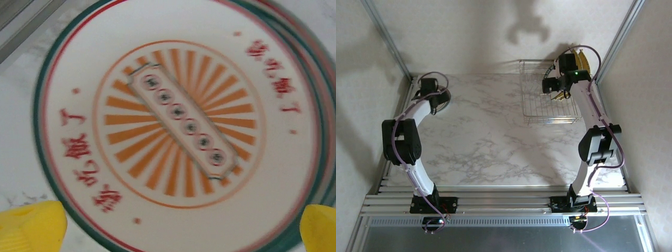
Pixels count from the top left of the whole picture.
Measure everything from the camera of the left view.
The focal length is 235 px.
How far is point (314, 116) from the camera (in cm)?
16.1
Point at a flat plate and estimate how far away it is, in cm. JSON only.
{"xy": [179, 120], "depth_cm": 15.0}
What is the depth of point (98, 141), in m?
0.133
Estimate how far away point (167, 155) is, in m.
0.143
